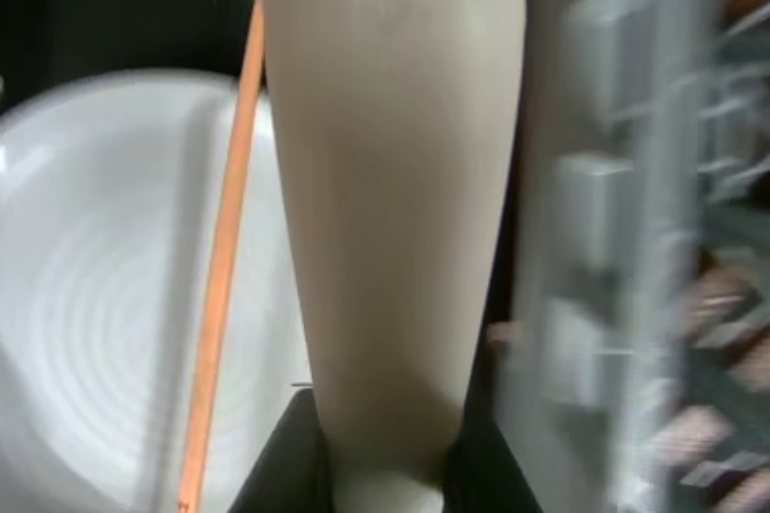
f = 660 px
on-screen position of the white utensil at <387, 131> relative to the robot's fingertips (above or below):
above
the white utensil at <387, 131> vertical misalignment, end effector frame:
5.0 centimetres up
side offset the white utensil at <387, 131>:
0.2 centimetres right
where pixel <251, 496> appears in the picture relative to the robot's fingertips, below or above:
below
